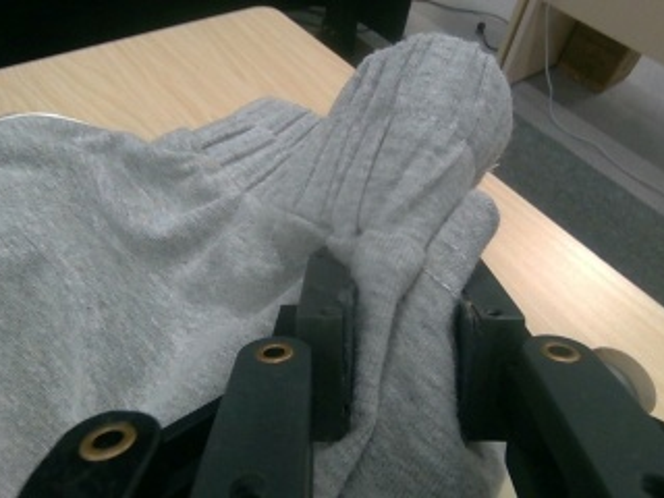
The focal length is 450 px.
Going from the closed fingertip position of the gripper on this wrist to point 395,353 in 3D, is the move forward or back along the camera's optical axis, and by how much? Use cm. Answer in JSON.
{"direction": "back", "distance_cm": 3.2}

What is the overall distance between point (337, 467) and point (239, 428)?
27 millimetres

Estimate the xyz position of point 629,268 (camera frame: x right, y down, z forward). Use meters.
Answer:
(0.865, 0.057, 1.272)

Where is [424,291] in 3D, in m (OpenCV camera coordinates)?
(0.017, 0.008, 0.083)

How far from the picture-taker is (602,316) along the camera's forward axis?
0.326 meters

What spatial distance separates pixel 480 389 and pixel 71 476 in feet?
0.192

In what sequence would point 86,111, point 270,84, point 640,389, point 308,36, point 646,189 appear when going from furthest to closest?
point 646,189 > point 308,36 > point 270,84 > point 86,111 > point 640,389

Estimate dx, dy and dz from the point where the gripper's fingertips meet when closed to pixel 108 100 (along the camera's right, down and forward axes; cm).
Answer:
(-22.1, -14.5, 31.5)

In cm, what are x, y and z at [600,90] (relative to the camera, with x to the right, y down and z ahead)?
(109.6, -64.8, 179.0)

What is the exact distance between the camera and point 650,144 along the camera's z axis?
1636mm

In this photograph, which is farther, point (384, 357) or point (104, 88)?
point (104, 88)

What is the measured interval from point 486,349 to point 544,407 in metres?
0.015

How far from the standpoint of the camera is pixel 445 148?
9.1cm

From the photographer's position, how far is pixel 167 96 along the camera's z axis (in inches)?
17.21

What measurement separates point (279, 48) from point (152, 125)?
18.0cm

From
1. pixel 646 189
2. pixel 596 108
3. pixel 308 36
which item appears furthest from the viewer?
pixel 596 108

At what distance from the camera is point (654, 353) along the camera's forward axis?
310mm

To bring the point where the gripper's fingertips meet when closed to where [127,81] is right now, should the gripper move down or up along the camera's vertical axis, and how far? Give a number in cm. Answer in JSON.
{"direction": "up", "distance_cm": 17.0}

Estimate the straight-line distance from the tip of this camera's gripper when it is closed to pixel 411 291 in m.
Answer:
0.029

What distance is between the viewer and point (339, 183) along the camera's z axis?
9.7cm

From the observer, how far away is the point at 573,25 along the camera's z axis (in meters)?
1.674

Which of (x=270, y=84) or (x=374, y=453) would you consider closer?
(x=374, y=453)

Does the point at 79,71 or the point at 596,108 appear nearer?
the point at 79,71

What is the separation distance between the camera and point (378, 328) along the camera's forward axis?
80 millimetres

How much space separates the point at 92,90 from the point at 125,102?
0.038 metres

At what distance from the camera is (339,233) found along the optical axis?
93 mm
